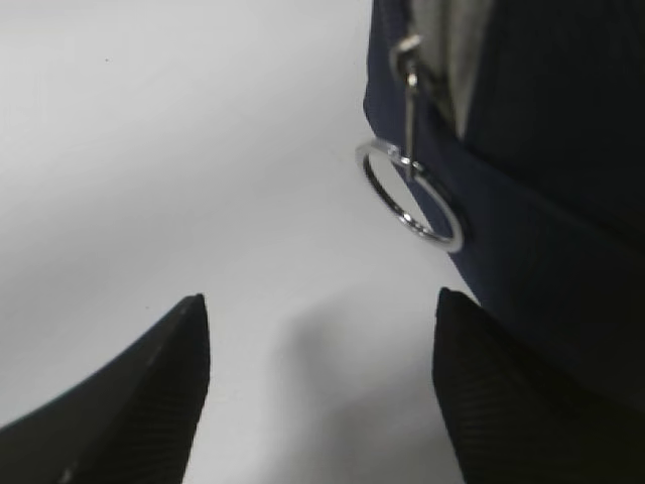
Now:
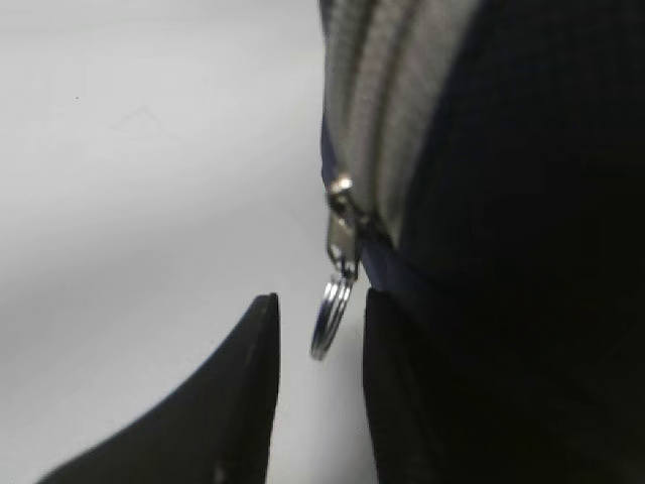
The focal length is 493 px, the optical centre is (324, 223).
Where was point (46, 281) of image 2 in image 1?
[94, 244]
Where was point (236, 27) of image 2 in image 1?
out of view
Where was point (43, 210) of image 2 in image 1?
[85, 176]
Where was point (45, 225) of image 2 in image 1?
[88, 190]
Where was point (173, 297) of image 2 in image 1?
[220, 251]
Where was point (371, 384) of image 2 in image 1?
on the gripper
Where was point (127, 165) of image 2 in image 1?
[162, 126]
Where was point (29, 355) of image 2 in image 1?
[84, 315]
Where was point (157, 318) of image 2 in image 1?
[206, 272]
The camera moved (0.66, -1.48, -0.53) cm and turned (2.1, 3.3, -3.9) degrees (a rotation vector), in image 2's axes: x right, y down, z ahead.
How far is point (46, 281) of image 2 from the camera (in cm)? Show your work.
Match in image 1: (94, 244)
Lens distortion: small
Without the rotation = (94, 244) rotated by (-2.1, -3.3, 3.9) degrees = (56, 246)
Parallax in y = 246 - 281 = -35 px
Pixels from centre = 246 - 223 = 23 px
Depth = (focal length × move down - pixels from centre × move ahead) / parallax = (493 × (-1.48) - 23 × (-0.53)) / (-35) = (-729.64 - (-12.19)) / (-35) = -717.45 / (-35) = 20.5 cm
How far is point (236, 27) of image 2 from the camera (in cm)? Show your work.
Match in image 1: out of view, so can't triangulate
Depth ≈ 26.5 cm
